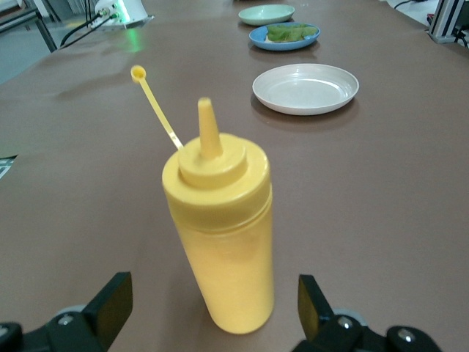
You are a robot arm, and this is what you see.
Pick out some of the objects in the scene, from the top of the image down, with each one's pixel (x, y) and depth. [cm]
1. white plate: [260, 15]; 101.6 cm
2. green lettuce: [281, 33]; 77.1 cm
3. blue plate: [258, 36]; 81.9 cm
4. white plate: [297, 89]; 56.4 cm
5. yellow squeeze bottle: [218, 187]; 13.9 cm

